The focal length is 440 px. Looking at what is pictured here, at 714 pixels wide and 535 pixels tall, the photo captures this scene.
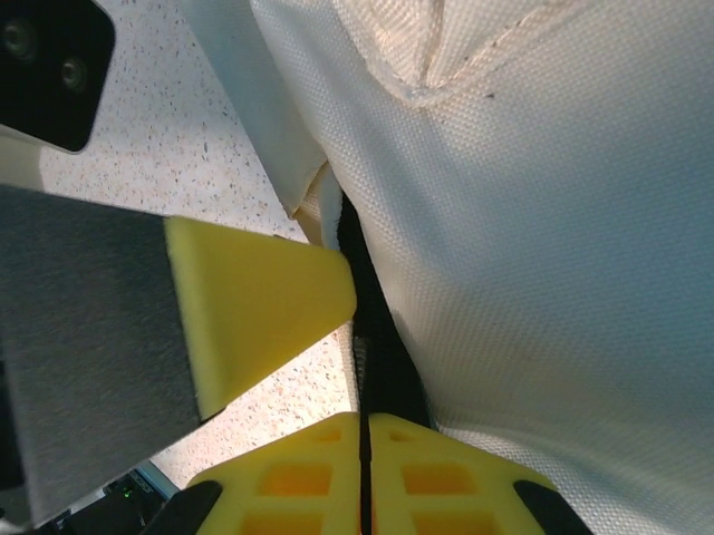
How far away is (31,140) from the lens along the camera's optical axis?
12.0cm

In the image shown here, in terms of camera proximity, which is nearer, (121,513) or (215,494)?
(215,494)

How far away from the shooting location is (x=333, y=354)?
0.713 ft

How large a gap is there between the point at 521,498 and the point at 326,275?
0.192 feet

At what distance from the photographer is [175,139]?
26.5 centimetres

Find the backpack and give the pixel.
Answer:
(536, 224)

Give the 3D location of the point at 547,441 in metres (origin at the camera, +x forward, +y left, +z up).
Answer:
(0.103, -0.045, -0.040)

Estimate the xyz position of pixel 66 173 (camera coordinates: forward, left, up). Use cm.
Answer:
(39.1, 26.4, 8.9)

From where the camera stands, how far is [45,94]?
0.12 metres

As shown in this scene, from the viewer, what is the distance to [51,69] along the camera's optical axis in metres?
0.12

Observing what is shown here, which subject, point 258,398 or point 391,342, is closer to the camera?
point 391,342

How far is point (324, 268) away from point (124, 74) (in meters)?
0.27

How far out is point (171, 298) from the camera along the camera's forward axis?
2.77 inches

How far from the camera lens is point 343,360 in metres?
0.21

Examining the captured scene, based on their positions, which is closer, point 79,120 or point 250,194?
point 79,120

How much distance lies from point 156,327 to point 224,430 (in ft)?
0.87

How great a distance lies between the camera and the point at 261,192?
22.5 cm

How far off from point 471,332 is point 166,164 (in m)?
0.24
